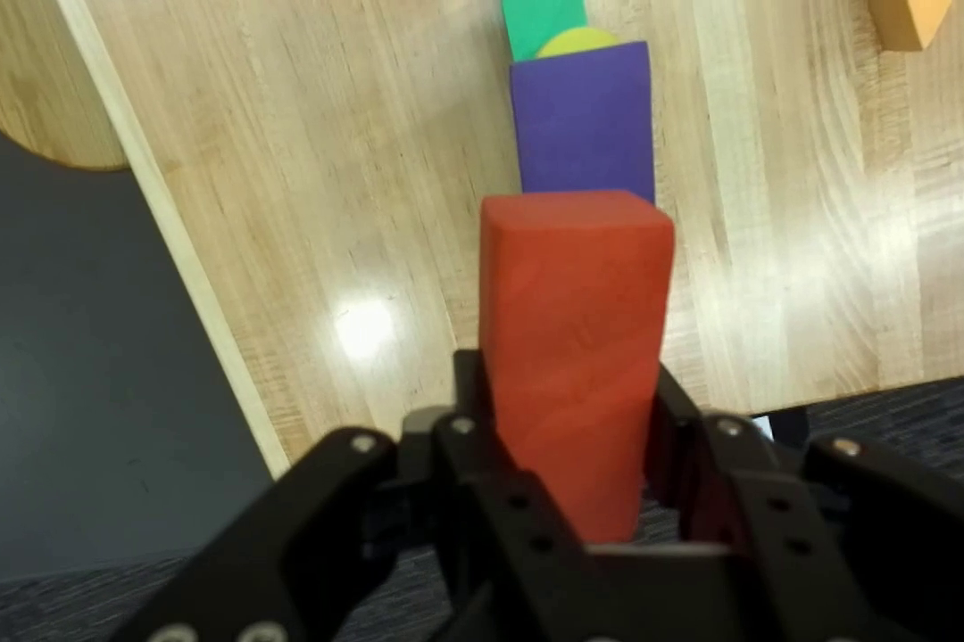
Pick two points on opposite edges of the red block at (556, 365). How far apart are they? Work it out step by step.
Actual size ≈ 3.6 cm
Endpoints: (485, 364), (658, 367)
Size in pixels = √((658 − 485)² + (367 − 364)²) = 173 px
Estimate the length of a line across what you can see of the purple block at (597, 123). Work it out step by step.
Actual size ≈ 3.7 cm
Endpoints: (515, 127), (651, 121)
Size in pixels = √((651 − 515)² + (127 − 121)²) = 136 px
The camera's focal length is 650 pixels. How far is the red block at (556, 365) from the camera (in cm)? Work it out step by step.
Distance from the camera = focal length × actual size ÷ size in pixels = 650 × 3.6 ÷ 173 = 13.5 cm
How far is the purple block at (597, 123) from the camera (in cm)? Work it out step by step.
Distance from the camera = focal length × actual size ÷ size in pixels = 650 × 3.7 ÷ 136 = 17.7 cm
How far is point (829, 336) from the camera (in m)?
0.429
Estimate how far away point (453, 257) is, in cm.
43.9
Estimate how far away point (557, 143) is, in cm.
18.3
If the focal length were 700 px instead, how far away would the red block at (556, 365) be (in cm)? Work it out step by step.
Distance from the camera = focal length × actual size ÷ size in pixels = 700 × 3.6 ÷ 173 = 14.6 cm
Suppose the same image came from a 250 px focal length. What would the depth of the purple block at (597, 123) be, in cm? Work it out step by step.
Distance from the camera = focal length × actual size ÷ size in pixels = 250 × 3.7 ÷ 136 = 6.8 cm
